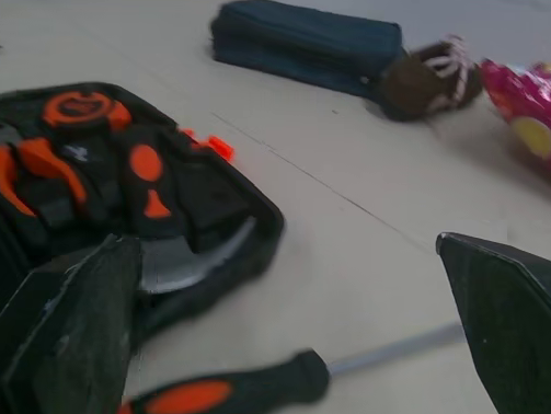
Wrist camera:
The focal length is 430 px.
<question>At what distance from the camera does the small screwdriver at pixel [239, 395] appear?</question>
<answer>Approx. 167 mm</answer>
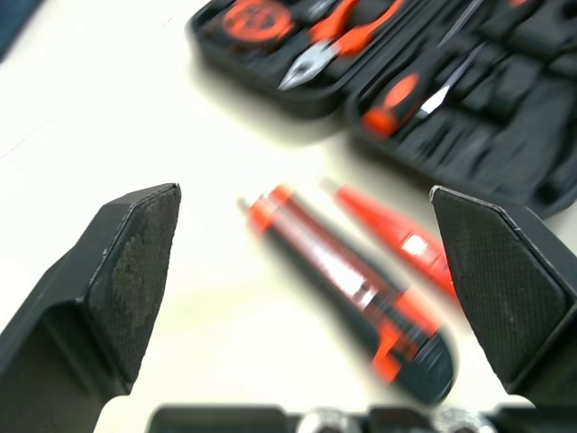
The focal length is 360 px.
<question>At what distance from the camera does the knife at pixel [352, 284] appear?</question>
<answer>Approx. 193 mm</answer>
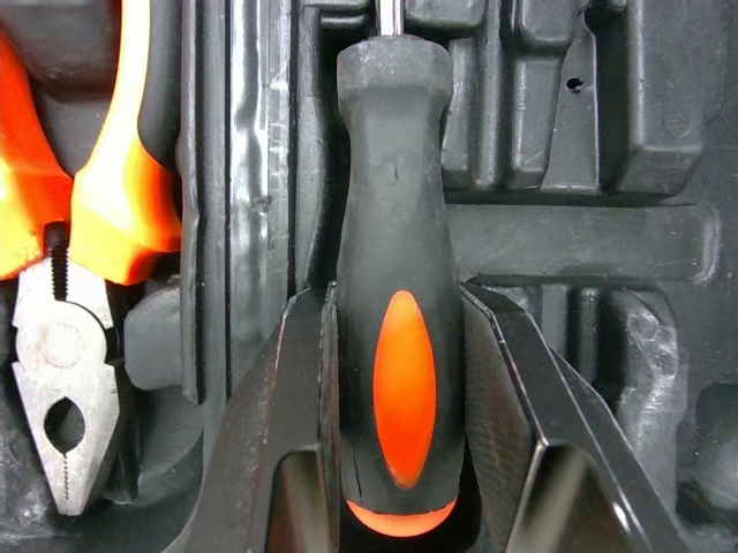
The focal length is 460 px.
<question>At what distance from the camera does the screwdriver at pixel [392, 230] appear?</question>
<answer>Approx. 85 mm</answer>
